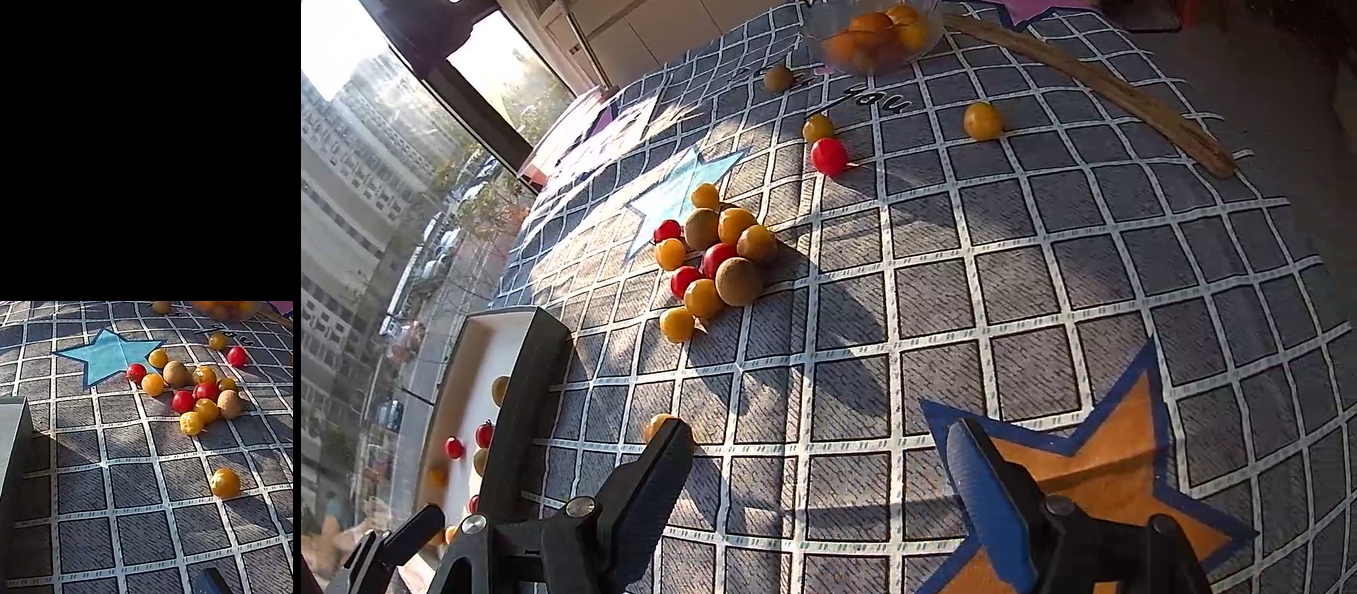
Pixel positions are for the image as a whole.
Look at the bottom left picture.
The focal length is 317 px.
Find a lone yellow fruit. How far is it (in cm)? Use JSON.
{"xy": [225, 482], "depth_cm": 20.9}
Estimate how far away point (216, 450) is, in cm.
24.7
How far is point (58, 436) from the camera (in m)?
0.26
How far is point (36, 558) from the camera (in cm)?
20.0
